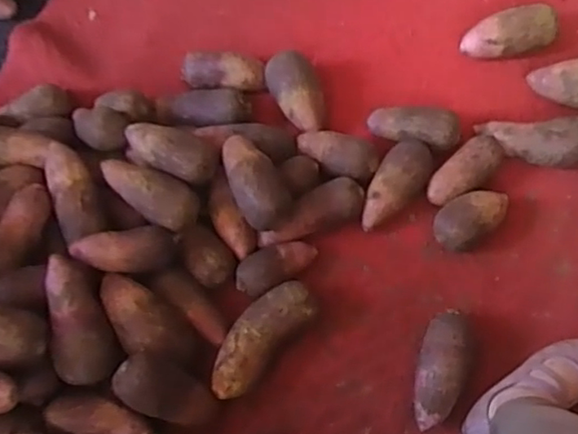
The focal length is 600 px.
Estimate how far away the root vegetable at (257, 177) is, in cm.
92.0
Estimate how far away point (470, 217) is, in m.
0.93
